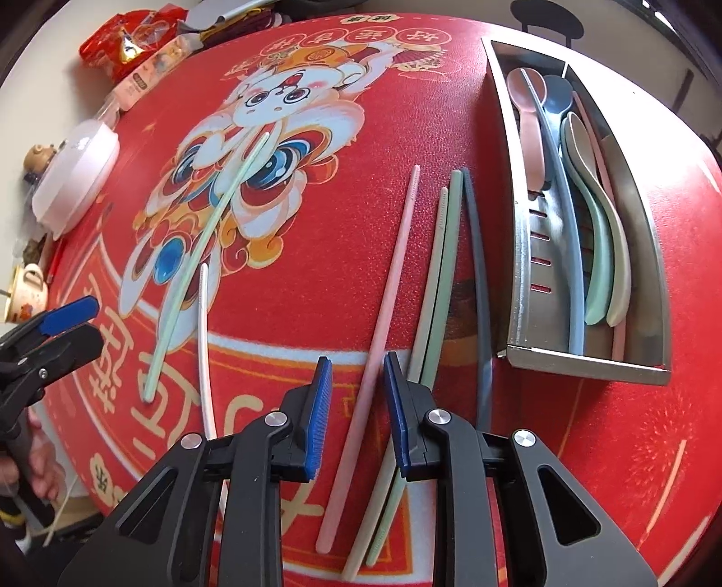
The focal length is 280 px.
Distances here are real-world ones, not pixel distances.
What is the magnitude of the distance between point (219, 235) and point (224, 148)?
4.10 inches

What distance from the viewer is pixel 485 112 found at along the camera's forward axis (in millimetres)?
167

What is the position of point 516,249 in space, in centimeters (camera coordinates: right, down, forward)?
(6.0, -1.9, 9.2)

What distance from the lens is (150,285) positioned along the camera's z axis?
0.177 meters

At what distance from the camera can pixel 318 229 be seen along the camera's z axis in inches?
6.25

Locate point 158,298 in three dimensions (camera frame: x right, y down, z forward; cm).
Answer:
(-14.8, -0.1, 17.1)

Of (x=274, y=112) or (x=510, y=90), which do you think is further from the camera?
(x=274, y=112)

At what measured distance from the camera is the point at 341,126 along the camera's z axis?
0.606ft

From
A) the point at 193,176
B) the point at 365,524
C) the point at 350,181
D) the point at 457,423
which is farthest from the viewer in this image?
the point at 193,176

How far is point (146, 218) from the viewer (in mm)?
206

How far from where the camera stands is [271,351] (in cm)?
14.2

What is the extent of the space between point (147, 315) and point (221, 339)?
83 mm

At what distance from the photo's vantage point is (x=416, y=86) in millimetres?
189

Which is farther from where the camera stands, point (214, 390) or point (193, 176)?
point (193, 176)

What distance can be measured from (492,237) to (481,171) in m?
0.049

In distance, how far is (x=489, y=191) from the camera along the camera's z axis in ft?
0.477

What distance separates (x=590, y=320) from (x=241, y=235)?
214 mm

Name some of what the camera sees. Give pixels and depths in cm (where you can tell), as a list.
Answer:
- mug (27, 289)
- steel tray (586, 363): 7.3 cm
- pink chopstick (397, 252): 14.3 cm
